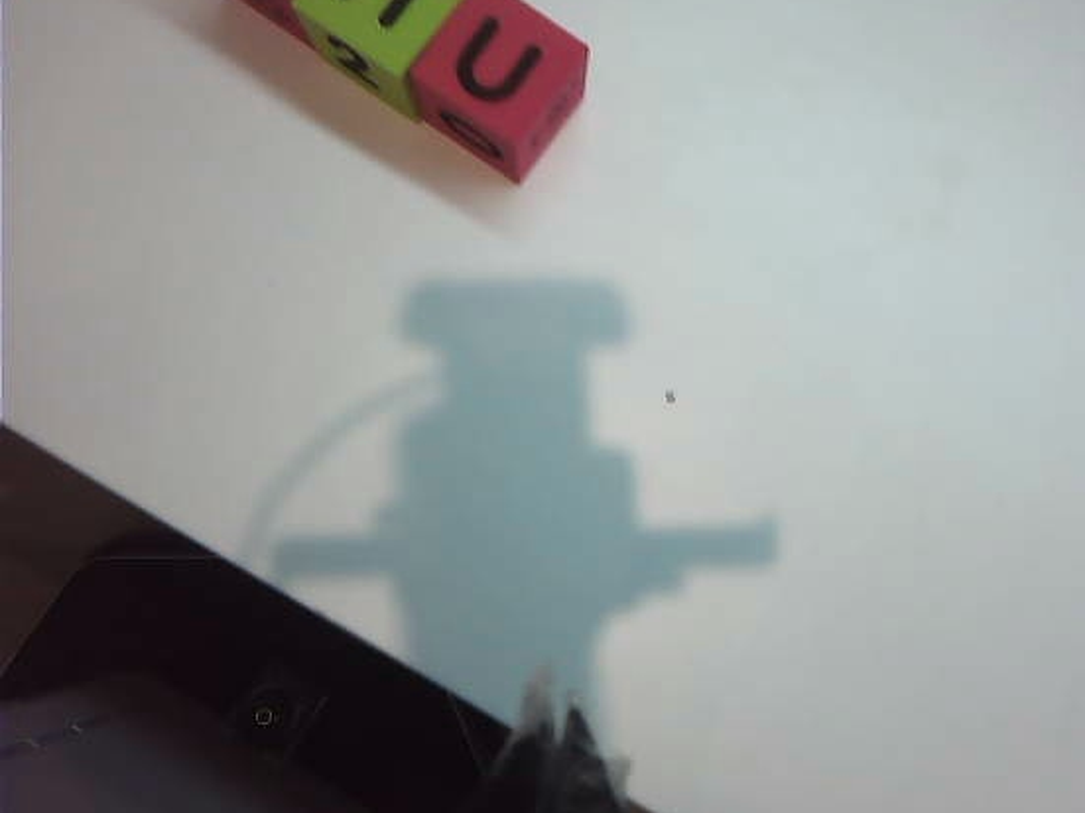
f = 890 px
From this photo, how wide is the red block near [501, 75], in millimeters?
59
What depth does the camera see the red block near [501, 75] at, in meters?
0.349
